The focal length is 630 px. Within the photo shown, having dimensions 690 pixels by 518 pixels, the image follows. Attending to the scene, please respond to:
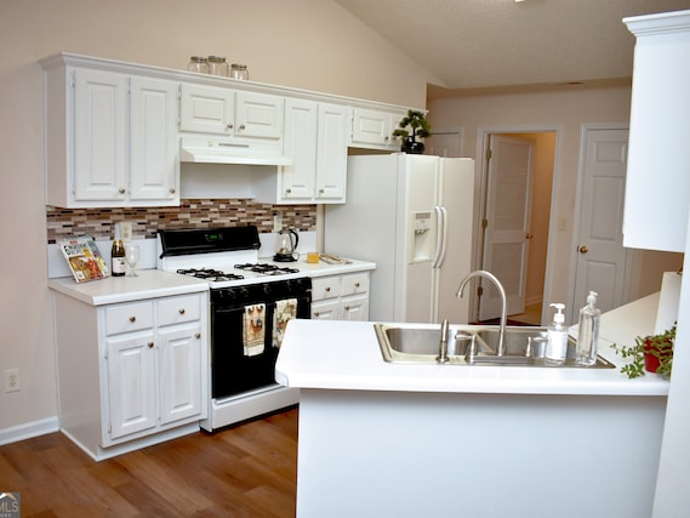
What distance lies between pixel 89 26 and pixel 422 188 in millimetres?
2440

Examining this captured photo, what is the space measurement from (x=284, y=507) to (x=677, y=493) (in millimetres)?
1667

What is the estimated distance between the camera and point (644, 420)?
89.5 inches

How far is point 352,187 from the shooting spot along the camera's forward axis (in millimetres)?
4881

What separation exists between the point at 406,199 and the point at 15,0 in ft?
8.81

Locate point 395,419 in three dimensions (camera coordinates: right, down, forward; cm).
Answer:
(18, 57, 226)

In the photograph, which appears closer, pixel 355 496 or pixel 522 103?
pixel 355 496

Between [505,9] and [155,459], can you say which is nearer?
[155,459]

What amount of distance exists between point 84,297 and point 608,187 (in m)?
4.65

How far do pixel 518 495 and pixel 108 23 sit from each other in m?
3.30

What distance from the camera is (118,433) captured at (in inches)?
131

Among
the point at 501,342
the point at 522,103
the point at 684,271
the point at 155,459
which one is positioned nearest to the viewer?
the point at 684,271

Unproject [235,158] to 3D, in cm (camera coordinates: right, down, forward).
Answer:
(-67, -62, 389)

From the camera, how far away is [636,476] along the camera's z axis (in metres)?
2.29

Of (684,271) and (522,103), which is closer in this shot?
(684,271)

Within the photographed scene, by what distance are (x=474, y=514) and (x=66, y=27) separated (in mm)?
3243

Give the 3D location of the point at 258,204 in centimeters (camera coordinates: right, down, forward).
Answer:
(-63, -40, 464)

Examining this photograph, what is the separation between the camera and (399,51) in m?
5.56

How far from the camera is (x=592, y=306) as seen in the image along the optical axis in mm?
2311

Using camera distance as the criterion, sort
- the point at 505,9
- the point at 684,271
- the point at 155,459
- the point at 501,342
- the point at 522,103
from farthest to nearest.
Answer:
the point at 522,103 > the point at 505,9 > the point at 155,459 > the point at 501,342 > the point at 684,271

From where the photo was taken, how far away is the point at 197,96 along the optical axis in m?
3.78

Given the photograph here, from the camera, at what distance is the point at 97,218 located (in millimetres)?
3738

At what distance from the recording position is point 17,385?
353 centimetres
